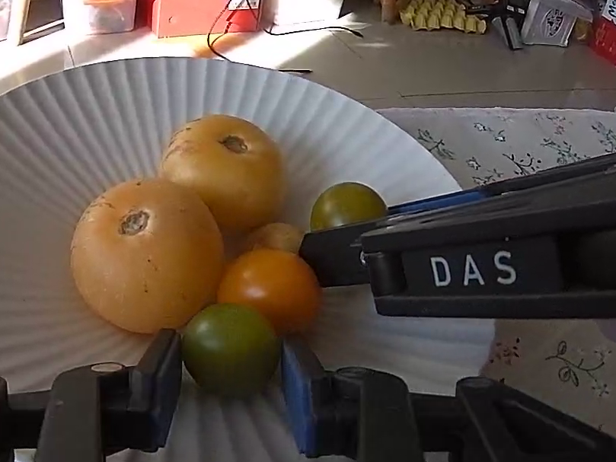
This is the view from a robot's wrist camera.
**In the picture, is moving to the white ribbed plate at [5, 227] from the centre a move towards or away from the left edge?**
towards

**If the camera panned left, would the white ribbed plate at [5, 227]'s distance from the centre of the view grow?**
no

